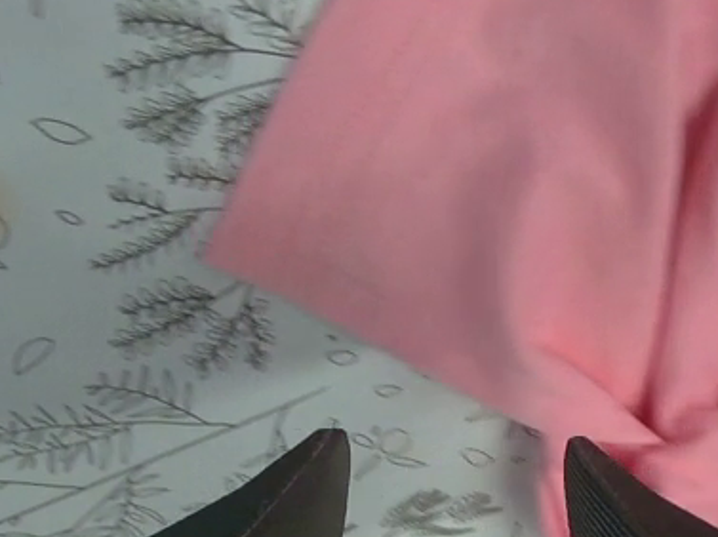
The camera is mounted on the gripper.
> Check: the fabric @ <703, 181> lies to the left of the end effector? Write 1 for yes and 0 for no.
0
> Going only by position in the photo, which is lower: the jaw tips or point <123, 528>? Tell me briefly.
In the photo, point <123, 528> appears lower than the jaw tips.
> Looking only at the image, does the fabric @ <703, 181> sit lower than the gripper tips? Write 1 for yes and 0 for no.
0.
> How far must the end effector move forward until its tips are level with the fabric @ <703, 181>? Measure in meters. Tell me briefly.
The fabric @ <703, 181>: 0.049 m.
